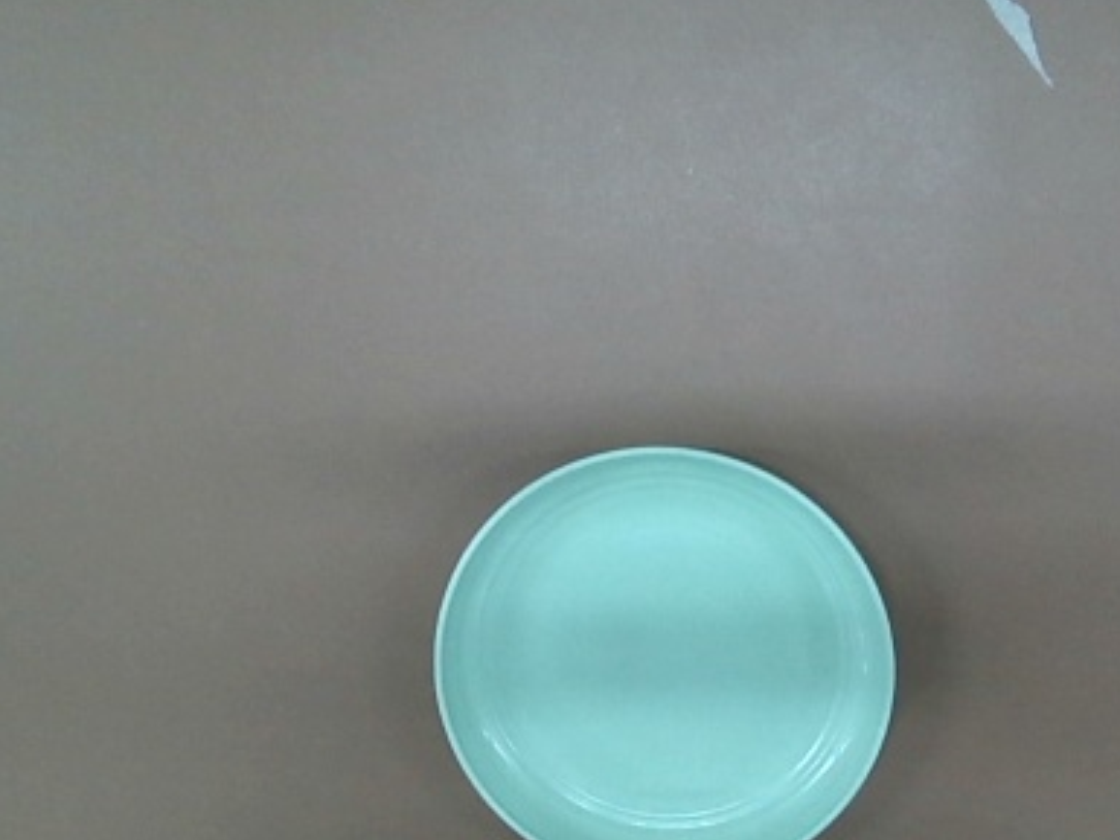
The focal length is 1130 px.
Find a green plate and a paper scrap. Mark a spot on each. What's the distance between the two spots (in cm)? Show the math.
Green plate: at (664, 646), depth ≈ 50.8 cm
Paper scrap: at (1005, 4), depth ≈ 45.4 cm
Gap across the image ≈ 30.2 cm
Depth gap = 50.8 - 45.4 = 5.4 cm
Total distance = √(gap across the image² + depth gap²) = √(30.2² + 5.4²) = 30.7 cm
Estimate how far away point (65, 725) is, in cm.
53.7
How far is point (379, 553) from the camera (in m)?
0.512
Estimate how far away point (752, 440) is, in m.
0.493
